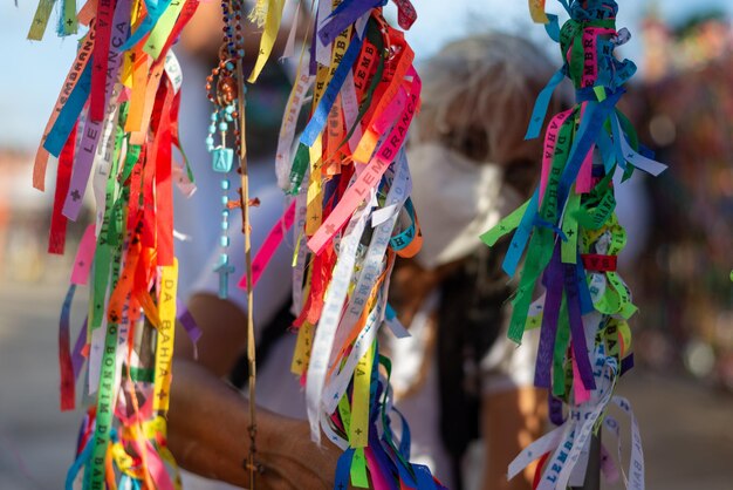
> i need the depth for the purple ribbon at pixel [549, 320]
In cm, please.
approximately 124.9 cm
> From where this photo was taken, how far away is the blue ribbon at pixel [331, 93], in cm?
approximately 123.8 cm
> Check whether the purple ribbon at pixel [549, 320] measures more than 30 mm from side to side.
no
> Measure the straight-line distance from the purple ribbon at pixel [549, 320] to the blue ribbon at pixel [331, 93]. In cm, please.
approximately 28.6 cm
